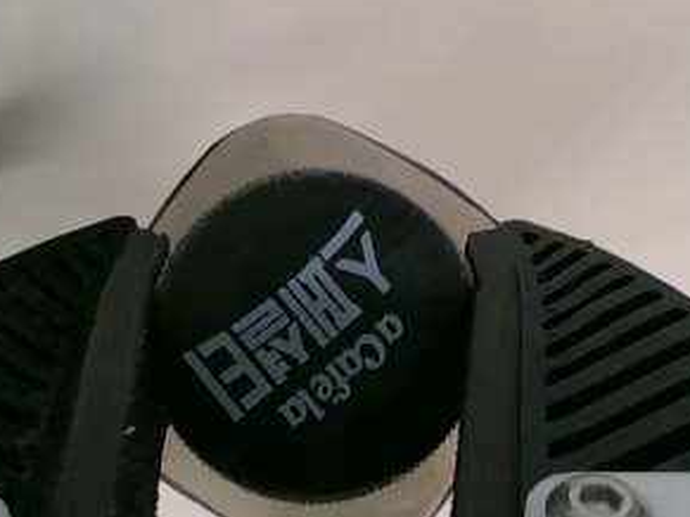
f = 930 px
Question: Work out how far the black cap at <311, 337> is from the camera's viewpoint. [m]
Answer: 0.107

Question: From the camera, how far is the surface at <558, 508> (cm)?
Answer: 7.1

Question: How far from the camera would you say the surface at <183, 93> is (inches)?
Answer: 13.8

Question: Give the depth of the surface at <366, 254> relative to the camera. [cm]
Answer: 10.7

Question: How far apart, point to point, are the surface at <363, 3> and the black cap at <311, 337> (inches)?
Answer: 11.2

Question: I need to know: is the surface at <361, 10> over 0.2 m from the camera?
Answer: Yes

